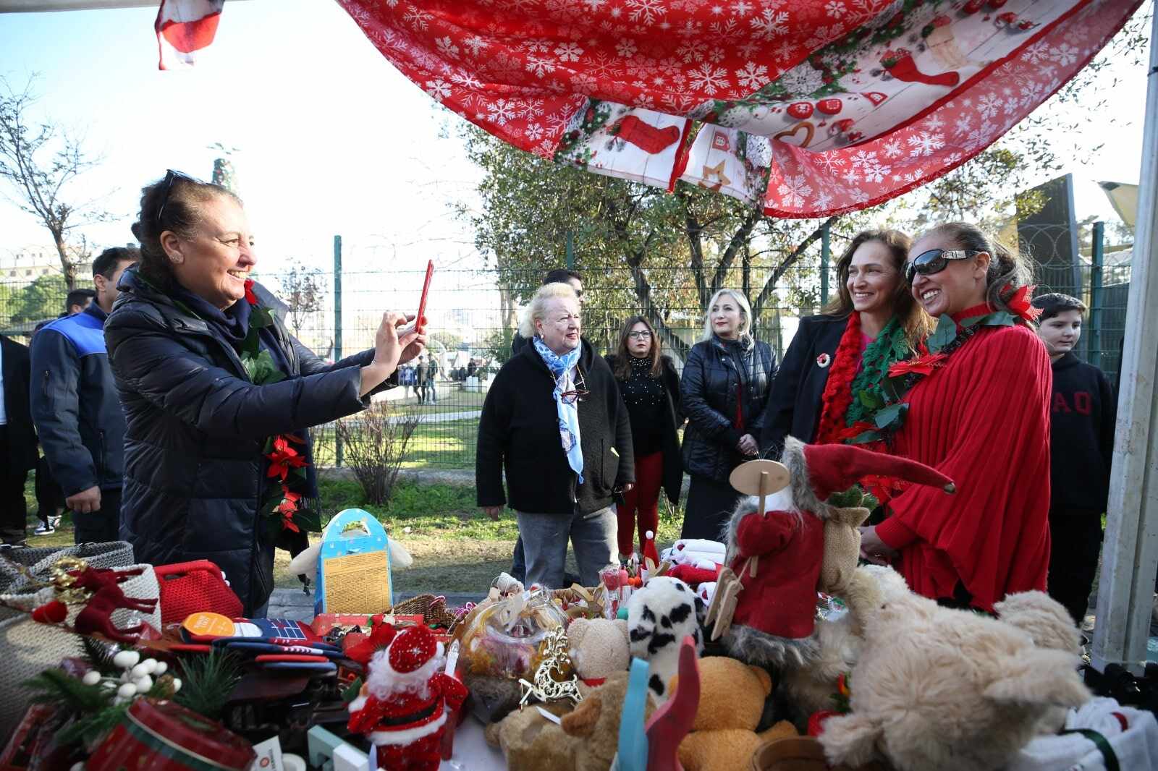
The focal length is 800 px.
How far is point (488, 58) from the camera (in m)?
1.31
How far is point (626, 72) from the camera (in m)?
1.33
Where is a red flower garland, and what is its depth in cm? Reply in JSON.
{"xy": [281, 454], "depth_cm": 156.6}
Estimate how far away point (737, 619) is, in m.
1.05
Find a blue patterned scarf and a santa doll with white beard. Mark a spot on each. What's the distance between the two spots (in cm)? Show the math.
Blue patterned scarf: at (561, 406), depth ≈ 274.9 cm
Santa doll with white beard: at (797, 547), depth ≈ 102.3 cm
Offset across the image ≈ 36.4 cm
Depth offset = 274.9 - 102.3 = 172.6 cm
Total distance = √(offset across the image² + depth offset²) = √(36.4² + 172.6²) = 176.4 cm
